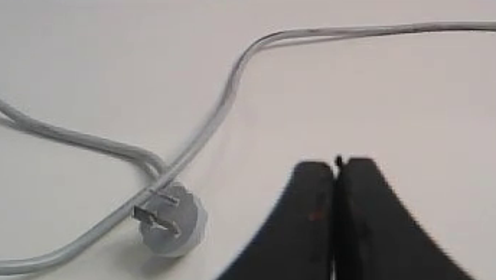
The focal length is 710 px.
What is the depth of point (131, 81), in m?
0.556
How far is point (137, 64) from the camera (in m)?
0.582
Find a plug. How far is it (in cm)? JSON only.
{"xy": [172, 218], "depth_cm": 37.3}
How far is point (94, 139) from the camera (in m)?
0.480
